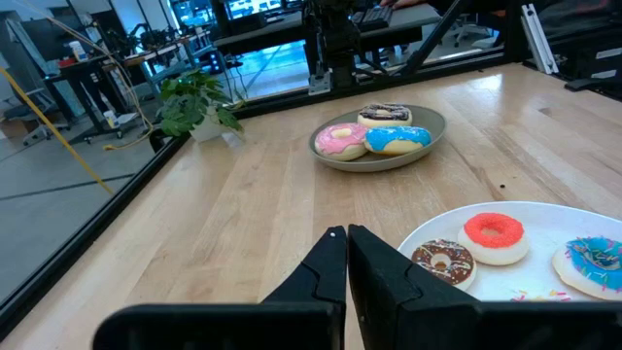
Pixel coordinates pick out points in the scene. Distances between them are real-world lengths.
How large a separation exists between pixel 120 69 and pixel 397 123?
12.435 ft

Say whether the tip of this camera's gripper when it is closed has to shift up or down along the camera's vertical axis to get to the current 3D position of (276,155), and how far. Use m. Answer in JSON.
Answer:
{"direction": "up", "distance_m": 0.057}

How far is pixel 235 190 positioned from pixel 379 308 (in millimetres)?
400

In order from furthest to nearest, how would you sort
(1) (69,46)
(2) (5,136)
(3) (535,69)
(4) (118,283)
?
(2) (5,136) > (1) (69,46) > (3) (535,69) > (4) (118,283)

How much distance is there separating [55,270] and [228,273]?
0.220 metres

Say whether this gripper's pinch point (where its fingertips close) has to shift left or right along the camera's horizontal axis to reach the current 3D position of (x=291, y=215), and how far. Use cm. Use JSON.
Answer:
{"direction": "left", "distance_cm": 3.6}

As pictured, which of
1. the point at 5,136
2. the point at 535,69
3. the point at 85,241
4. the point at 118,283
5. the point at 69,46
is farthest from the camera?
the point at 5,136

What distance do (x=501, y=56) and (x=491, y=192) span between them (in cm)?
46.0

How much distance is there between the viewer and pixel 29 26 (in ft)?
10.750

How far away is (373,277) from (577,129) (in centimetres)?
45.7

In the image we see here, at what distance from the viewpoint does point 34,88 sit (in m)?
3.439

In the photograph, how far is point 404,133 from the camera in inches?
15.29

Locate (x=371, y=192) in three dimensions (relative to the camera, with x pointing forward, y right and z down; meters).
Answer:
(0.372, 0.069, 0.016)

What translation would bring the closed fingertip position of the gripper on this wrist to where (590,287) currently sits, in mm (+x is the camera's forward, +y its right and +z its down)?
(92, 169, 52)

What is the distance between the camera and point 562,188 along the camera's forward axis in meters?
0.310

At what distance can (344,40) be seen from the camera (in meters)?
0.648

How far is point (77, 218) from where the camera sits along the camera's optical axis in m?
2.213

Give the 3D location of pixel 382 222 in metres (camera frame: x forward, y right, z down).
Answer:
(0.323, 0.071, 0.045)

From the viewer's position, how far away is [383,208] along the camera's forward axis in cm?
34.3

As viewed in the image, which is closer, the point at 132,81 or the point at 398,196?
the point at 398,196

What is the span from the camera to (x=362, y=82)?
70.3cm

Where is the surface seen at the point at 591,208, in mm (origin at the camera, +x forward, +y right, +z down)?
(281, 251, 28)

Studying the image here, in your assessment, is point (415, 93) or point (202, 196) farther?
point (415, 93)

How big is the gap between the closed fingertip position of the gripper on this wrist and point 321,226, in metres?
0.233

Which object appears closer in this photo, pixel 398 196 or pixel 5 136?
pixel 398 196

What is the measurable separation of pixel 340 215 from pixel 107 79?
13.203ft

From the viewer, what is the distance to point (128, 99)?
361.2 centimetres
